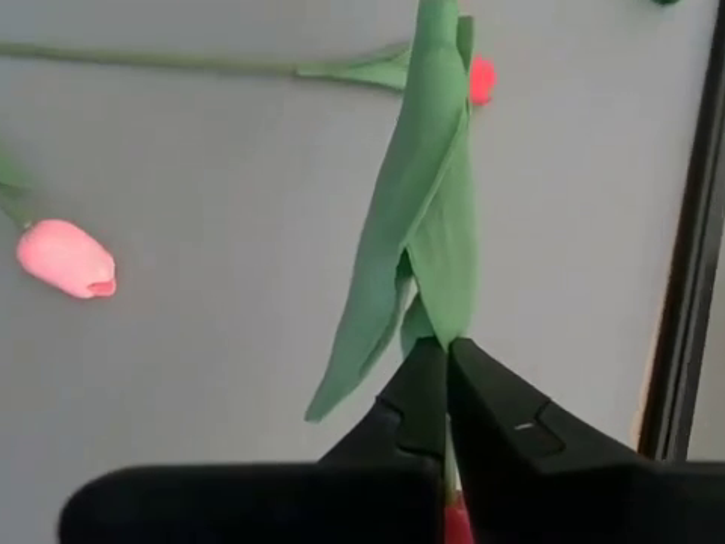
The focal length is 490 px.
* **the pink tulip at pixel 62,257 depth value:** 24.9 cm
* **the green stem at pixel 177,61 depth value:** 29.7 cm
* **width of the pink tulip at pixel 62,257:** 3.1 cm
